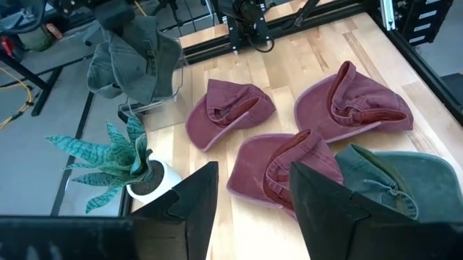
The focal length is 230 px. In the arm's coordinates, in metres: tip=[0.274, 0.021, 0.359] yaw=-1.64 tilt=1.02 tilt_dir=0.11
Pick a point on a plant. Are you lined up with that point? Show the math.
Plant: pixel (119, 154)
Where the gripper would land if lowered vertically: below the image
Error right in the image ≈ -0.285 m
Error up in the image ≈ 0.172 m
Image right, in the arm's axes = (cos(yaw), sin(yaw)) = (cos(-1.64), sin(-1.64)) = (-0.069, -0.998)
Image up, in the arm's axes = (-sin(yaw), cos(yaw)) = (0.998, -0.069)
Move = error right × image right + error up × image up = -0.285 × (-0.069, -0.998) + 0.172 × (0.998, -0.069) = (0.191, 0.273) m
Target = tip + move = (0.274, 0.021) + (0.191, 0.273) = (0.465, 0.294) m
Length of the move = √(0.191² + 0.273²) = 0.333 m
Lined up (within 0.02 m)? 0.333 ≥ 0.02, so no
